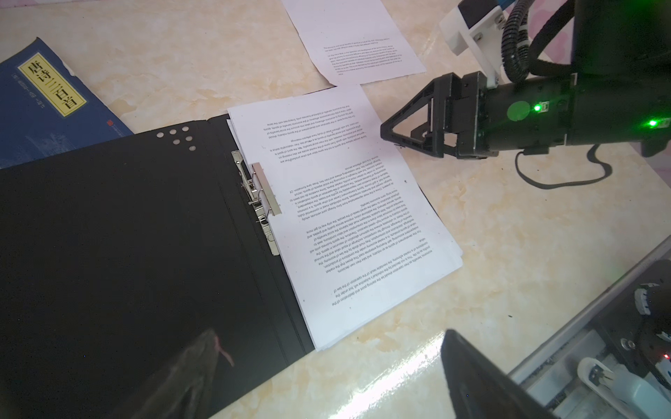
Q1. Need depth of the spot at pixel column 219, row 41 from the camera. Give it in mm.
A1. Roughly 393 millimetres

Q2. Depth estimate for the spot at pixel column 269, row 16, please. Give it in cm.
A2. Roughly 44 centimetres

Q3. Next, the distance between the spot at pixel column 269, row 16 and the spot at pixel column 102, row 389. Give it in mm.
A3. Roughly 541 millimetres

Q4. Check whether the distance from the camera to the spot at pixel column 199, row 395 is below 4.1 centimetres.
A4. No

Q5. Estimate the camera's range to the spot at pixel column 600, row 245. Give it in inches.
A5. Roughly 14 inches

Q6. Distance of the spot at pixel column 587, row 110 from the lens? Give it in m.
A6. Roughly 0.17 metres

